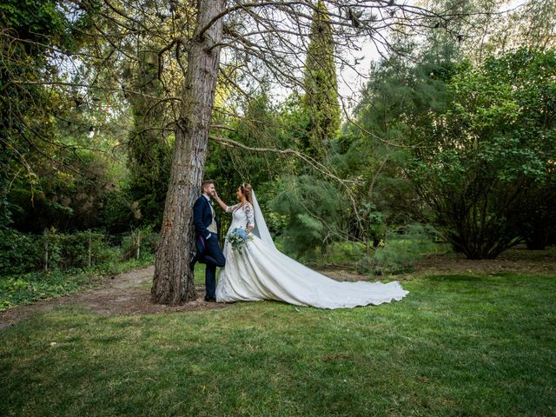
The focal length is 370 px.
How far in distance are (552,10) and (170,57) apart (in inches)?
427

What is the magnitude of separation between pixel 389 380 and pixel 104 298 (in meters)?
5.23

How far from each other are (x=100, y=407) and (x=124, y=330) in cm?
186

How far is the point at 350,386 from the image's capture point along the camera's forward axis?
2910 mm

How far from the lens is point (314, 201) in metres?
9.19

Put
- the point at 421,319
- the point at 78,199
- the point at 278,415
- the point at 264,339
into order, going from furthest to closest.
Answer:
the point at 78,199, the point at 421,319, the point at 264,339, the point at 278,415

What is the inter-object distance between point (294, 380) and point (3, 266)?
8114 mm

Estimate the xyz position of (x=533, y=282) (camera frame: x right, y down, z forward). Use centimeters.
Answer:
(500, 145, 714)

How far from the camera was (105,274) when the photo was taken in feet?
30.5

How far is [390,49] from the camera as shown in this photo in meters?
4.89

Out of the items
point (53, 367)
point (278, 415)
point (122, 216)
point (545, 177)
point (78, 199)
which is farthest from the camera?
point (122, 216)

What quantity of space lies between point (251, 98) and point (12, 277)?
6.17 metres

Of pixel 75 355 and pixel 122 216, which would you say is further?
pixel 122 216

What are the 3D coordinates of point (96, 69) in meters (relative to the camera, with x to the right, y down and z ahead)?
(-3.27, -2.52, 6.59)

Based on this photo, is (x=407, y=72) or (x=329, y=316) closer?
(x=329, y=316)

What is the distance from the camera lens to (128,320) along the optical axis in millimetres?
4859

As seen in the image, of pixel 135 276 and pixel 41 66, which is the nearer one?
pixel 41 66

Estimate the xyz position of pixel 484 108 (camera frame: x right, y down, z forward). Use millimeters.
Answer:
(4910, -2388, 8688)

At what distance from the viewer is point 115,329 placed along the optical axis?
4.46 meters

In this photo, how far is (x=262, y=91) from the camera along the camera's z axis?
23.6 ft

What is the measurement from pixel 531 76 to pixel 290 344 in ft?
28.1

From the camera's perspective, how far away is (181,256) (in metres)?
5.78

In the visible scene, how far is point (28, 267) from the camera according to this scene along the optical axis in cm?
862
